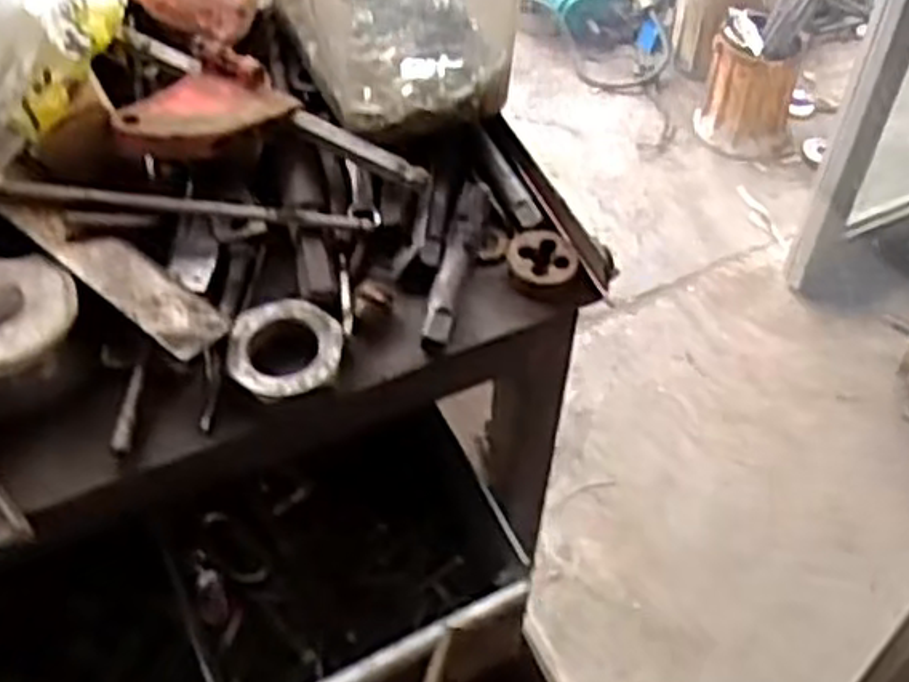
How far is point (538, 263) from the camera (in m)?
0.42
